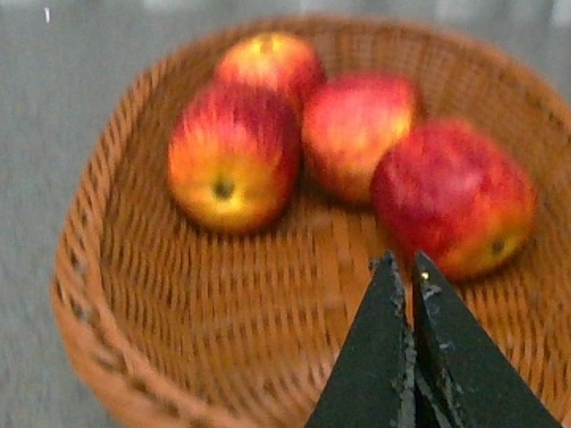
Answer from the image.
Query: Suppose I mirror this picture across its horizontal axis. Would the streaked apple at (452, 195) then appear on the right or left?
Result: right
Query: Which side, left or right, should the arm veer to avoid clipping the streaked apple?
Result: left
